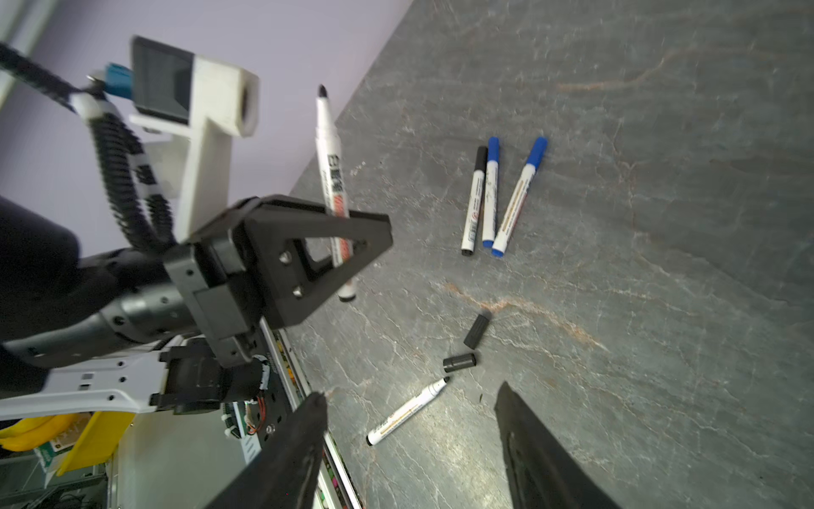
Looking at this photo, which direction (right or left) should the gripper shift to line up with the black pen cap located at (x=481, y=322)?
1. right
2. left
1

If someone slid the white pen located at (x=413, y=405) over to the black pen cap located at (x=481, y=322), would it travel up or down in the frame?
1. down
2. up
2

